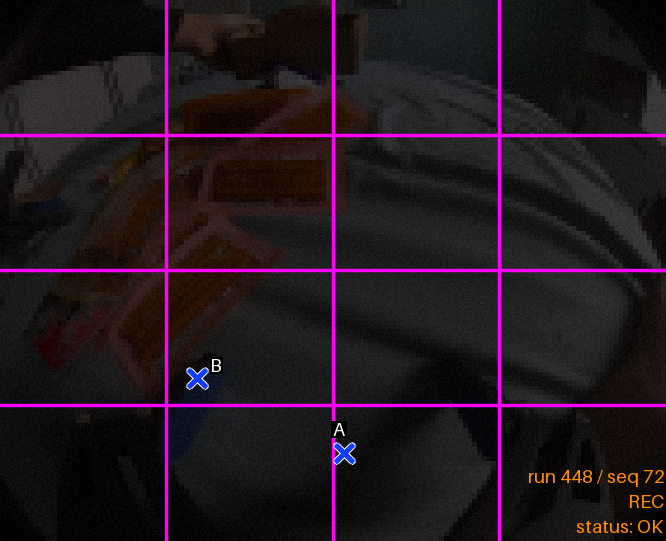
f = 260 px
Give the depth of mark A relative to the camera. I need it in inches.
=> 3.5
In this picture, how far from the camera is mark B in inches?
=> 3.4
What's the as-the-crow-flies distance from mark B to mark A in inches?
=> 2.6
